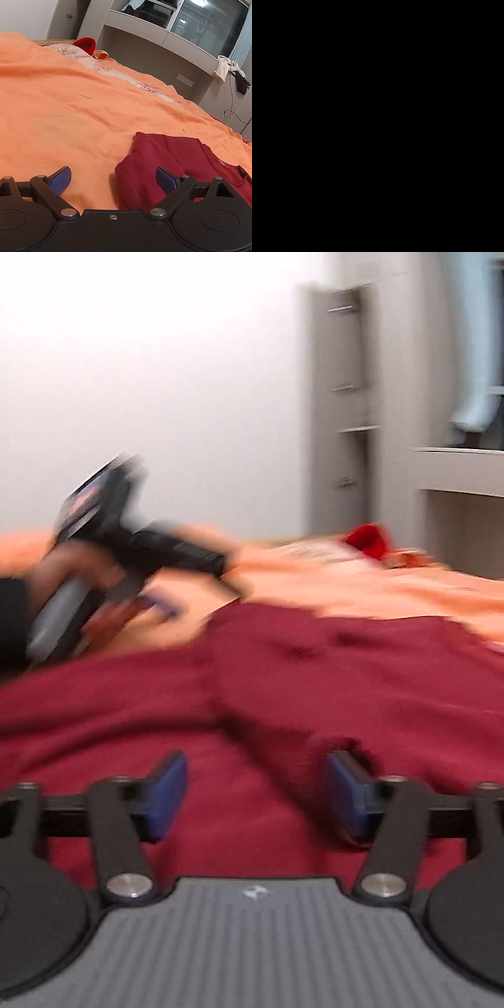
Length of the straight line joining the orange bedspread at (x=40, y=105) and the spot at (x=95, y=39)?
167.1 cm

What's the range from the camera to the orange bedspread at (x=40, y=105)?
22.8 cm

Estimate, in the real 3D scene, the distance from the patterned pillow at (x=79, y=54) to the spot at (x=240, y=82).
168.2 cm

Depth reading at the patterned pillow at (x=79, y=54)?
71.2 cm

